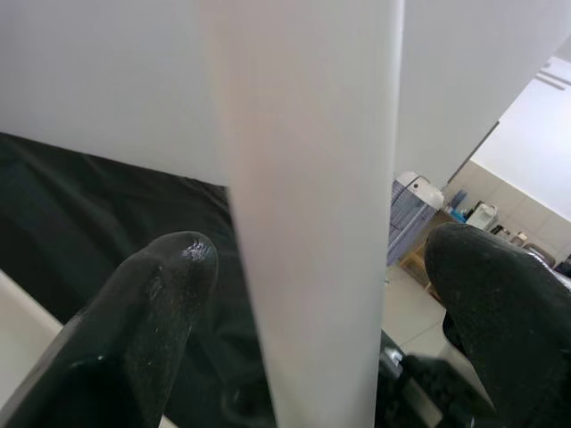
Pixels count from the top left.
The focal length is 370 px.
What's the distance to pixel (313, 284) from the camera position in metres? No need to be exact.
0.09

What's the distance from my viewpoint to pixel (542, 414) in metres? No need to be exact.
0.06

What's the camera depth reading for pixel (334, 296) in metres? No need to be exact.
0.09

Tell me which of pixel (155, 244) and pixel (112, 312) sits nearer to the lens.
pixel (112, 312)

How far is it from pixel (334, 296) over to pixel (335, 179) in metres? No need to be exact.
0.03

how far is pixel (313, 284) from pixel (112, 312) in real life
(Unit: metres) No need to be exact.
0.05

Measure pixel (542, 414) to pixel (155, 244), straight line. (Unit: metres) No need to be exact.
0.08

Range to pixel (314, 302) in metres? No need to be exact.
0.09

